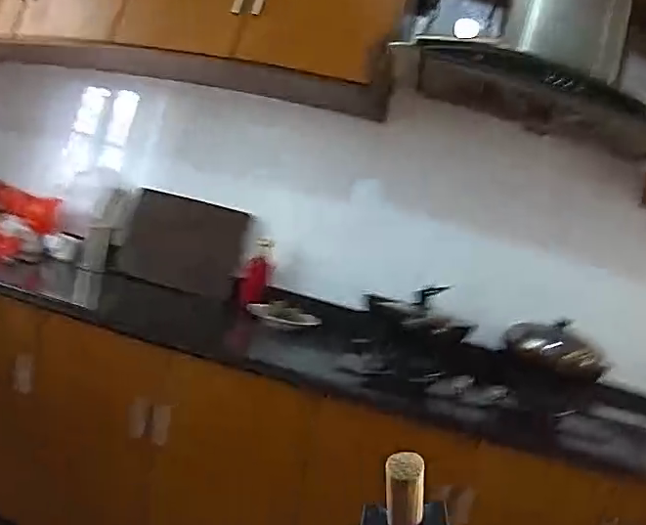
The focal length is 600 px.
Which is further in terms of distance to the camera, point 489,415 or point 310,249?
point 310,249

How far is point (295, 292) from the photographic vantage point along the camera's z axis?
75.71 inches

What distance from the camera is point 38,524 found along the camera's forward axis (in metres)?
1.47

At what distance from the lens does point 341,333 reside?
180.5 cm

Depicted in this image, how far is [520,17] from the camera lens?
153.5 centimetres

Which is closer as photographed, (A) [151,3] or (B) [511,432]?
(B) [511,432]

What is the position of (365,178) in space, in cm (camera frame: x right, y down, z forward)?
(12.8, -26.7, 190.1)

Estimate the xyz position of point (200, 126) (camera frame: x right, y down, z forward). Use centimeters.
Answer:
(-41.6, -46.5, 198.5)

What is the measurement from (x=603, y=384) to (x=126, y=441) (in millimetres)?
1457

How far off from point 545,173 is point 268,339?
1010 millimetres

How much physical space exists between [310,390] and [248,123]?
0.99m

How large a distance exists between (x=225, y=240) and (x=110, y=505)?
34.43 inches

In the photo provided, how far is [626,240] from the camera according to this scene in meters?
1.78

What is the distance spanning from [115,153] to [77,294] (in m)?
0.67

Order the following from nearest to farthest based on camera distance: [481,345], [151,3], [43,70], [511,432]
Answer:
1. [511,432]
2. [151,3]
3. [481,345]
4. [43,70]

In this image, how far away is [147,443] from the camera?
4.598ft

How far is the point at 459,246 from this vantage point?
1854mm

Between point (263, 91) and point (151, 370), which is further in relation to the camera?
point (263, 91)

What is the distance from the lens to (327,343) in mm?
1676

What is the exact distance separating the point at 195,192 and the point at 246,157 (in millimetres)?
202

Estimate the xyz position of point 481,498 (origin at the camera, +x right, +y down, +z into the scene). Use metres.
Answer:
(0.365, 0.545, 1.295)

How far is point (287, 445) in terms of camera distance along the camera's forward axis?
1.35m

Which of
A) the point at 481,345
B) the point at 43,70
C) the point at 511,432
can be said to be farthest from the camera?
the point at 43,70
